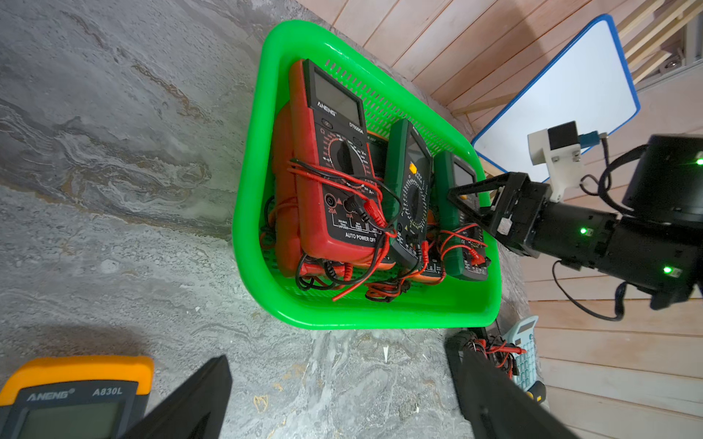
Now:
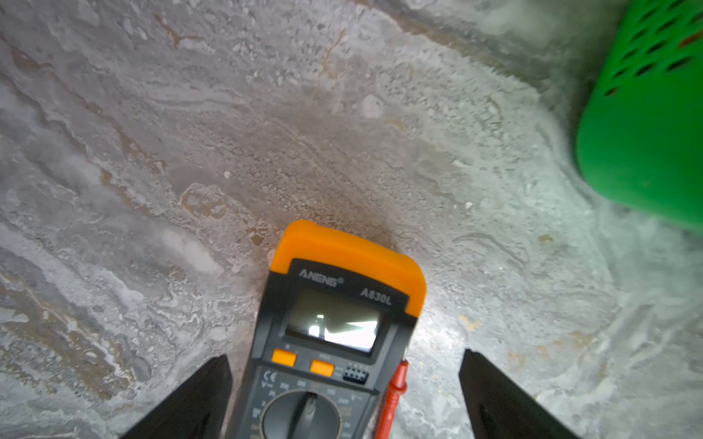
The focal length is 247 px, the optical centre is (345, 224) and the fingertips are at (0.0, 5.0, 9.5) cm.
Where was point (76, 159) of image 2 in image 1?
out of view
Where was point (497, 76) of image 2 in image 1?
[199, 237]
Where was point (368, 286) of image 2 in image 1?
[99, 386]
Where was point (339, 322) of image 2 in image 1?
[73, 425]
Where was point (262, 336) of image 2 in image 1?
out of view
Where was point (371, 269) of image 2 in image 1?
[99, 373]
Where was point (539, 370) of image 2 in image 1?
[280, 401]
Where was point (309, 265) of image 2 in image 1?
[38, 389]
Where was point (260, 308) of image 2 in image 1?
out of view
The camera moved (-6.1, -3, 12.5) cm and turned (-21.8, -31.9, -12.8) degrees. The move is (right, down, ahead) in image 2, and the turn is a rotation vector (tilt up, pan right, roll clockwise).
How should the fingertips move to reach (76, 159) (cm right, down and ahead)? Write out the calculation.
Match in image 1: out of view, so can't triangulate
Estimated depth ≈ 10.9 cm
Right of the camera ≈ -11.9 cm
Down from the camera ≈ -2.7 cm
Offset = (right, down, depth) - fingertips = (-11.9, -2.7, 10.9) - (0.0, 5.0, 9.5) = (-11.9, -7.7, 1.4) cm
Would closing now pinch that exact spot? no
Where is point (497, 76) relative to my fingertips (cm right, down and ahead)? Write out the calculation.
Match in image 1: (199, 237)
Lens distortion: small
Without the rotation = (199, 237) rotated by (21.8, 31.9, 12.8) degrees = (358, 127)
Disparity in x = 358 - 497 = -139 px
Pixels from centre = 358 - 345 = 13 px
Depth = (focal length × move right - pixels from centre × move ahead) / disparity = (247 × (-6.1) - 13 × 12.5) / (-139) = (-1506.7 - 162.5) / (-139) = -1669.2 / (-139) = 12.0 cm
Right of the camera ≈ 7.5 cm
Down from the camera ≈ -6.8 cm
Offset = (right, down, depth) - fingertips = (7.5, -6.8, 12.0) - (0.0, 5.0, 9.5) = (7.5, -11.8, 2.5) cm
Would closing now pinch that exact spot? no
